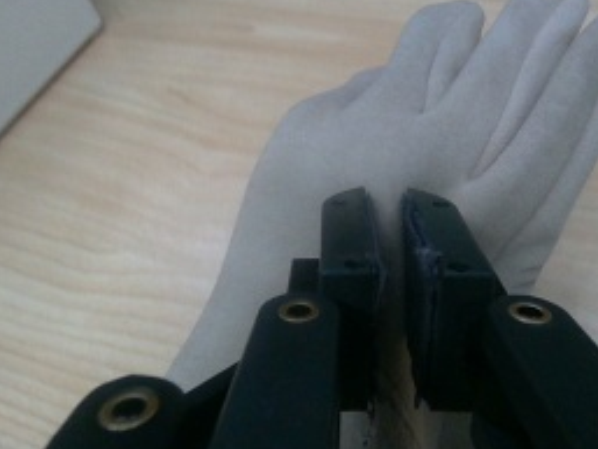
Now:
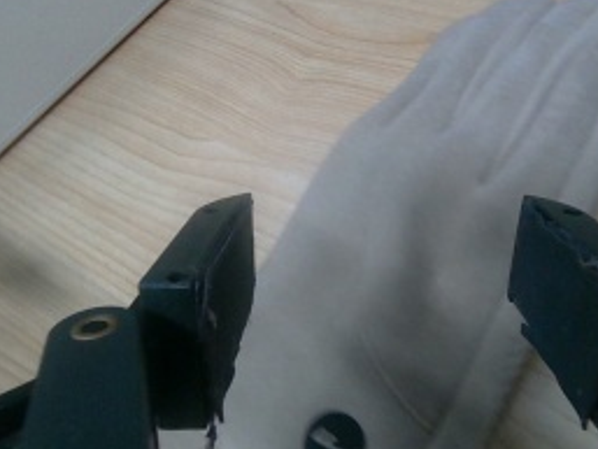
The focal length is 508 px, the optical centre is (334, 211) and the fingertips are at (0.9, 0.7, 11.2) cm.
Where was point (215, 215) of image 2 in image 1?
[202, 396]
